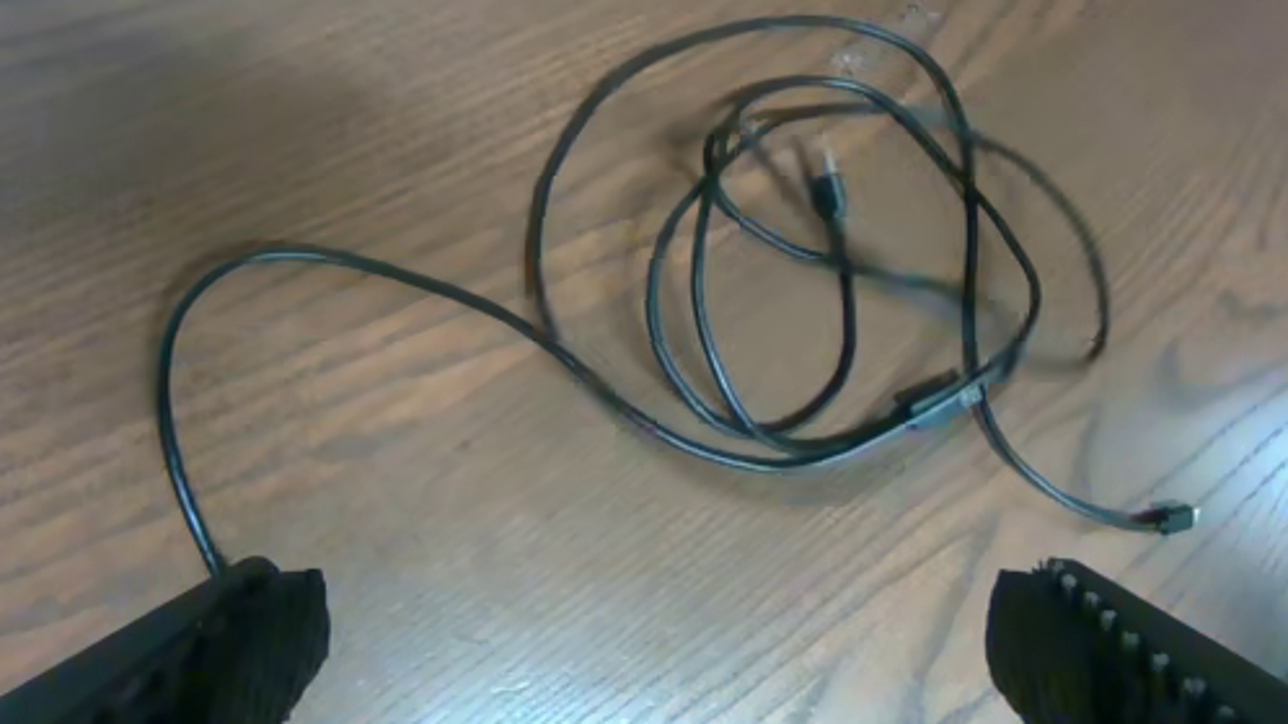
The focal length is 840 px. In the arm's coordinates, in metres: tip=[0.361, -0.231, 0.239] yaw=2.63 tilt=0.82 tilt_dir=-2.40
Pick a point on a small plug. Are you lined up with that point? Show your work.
Small plug: at (1172, 521)
Spot straight below the gripper: (453, 585)
Gap right in the image: about 0.354 m
Gap up in the image: about 0.032 m
Image right, in the arm's axes = (cos(yaw), sin(yaw)) = (cos(2.63), sin(2.63)) = (-0.872, 0.490)
Image up, in the arm's axes = (-sin(yaw), cos(yaw)) = (-0.490, -0.872)
Move = gap right * image right + gap up * image up = 0.354 * (-0.872, 0.490) + 0.032 * (-0.490, -0.872) = (-0.324, 0.146) m
Goal = tip + move = (0.361, -0.231) + (-0.324, 0.146) = (0.037, -0.085) m
Distance to move = sqrt((-0.324)^2 + 0.146^2) = 0.355 m
Lined up (within 0.02 m)? 0.355 >= 0.02, so no
